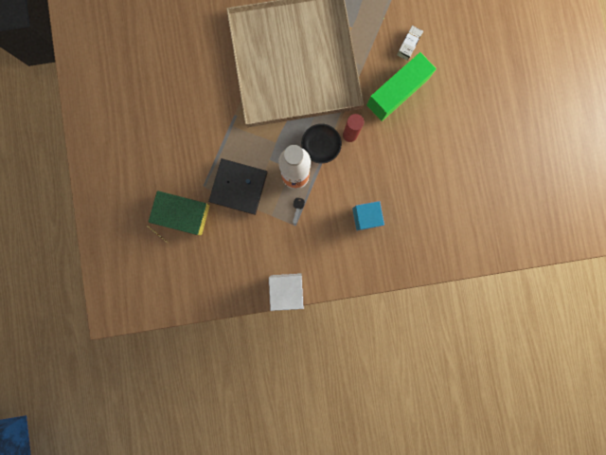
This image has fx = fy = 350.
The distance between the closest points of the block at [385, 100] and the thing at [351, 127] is 0.05 m.
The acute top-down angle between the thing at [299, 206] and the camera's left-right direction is 77 degrees.
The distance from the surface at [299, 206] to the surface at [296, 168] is 0.14 m.
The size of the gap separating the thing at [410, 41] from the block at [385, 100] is 0.01 m.
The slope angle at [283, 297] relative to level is 0 degrees.
